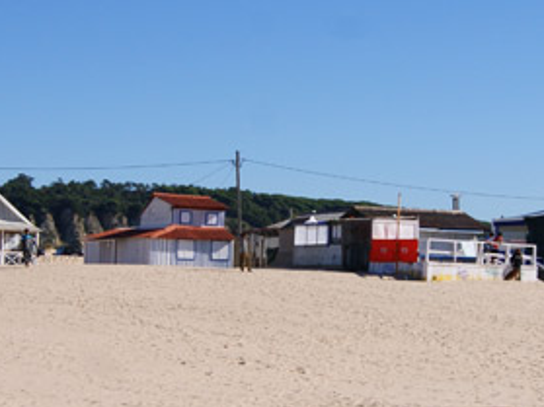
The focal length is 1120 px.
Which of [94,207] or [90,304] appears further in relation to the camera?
[94,207]

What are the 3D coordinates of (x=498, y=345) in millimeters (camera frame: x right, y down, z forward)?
(3508, 2209, 17278)

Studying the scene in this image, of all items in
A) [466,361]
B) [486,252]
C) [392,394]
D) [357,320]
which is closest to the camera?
[392,394]

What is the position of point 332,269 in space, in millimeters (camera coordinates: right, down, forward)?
(1931, 2119, 35678)

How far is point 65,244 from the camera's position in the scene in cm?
7278

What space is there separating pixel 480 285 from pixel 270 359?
42.9 ft

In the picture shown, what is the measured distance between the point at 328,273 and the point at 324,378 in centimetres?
1695

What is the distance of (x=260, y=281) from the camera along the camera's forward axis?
26.1 metres

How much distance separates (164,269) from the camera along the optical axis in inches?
1170

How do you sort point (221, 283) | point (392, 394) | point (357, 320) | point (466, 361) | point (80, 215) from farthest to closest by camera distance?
point (80, 215), point (221, 283), point (357, 320), point (466, 361), point (392, 394)

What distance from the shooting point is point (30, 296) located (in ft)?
70.6

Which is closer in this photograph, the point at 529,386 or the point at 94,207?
the point at 529,386

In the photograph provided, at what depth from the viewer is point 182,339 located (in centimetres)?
1668

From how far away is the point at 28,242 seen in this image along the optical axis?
32.2 metres

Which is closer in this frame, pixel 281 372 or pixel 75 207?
pixel 281 372

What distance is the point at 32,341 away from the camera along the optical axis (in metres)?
15.9

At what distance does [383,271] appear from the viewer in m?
31.1

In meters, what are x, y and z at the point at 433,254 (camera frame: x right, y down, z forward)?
(4.20, 1.32, 28.98)

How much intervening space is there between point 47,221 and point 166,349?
59.3 metres

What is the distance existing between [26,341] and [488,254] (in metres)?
16.8

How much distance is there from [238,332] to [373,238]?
15313 mm

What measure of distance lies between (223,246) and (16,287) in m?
20.7

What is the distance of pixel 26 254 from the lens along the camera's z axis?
102 feet
